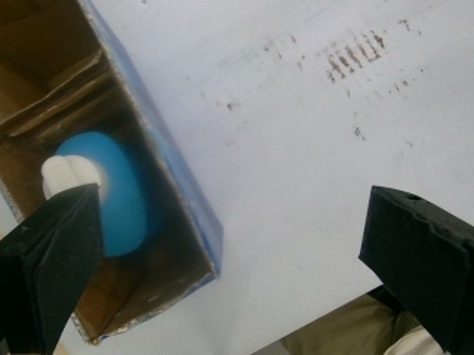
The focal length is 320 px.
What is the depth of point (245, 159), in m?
0.361
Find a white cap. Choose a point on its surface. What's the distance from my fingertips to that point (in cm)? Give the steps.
Where the fingertips would meet: pixel (227, 199), depth ≈ 11.4 cm
White cap: pixel (70, 172), depth ≈ 16.7 cm
Forward = object depth - fingertip depth = 16.7 - 11.4 = 5.3 cm
Right of the fingertips ≈ -7.7 cm
Down from the fingertips ≈ -1.0 cm
Straight-line distance = √(forward² + right² + down²) = √(5.3² + (-7.7)² + (-1.0)²) = 9.4 cm
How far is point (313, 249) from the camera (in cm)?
35.9
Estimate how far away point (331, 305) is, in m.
0.360
